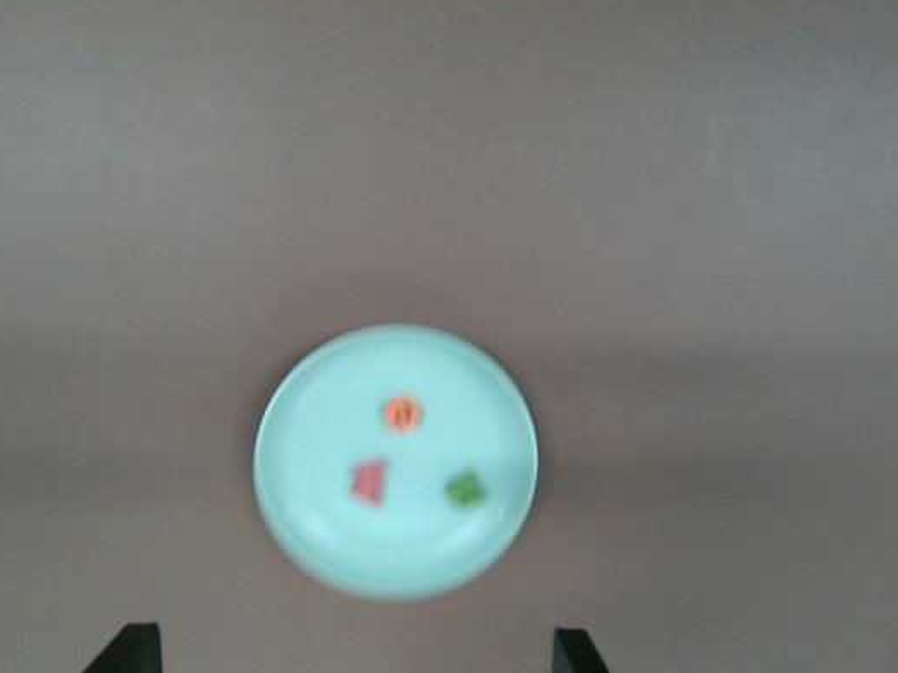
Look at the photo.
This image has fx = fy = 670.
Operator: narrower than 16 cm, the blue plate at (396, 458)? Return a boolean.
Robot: false
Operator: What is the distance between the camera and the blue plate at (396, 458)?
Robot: 0.489 m
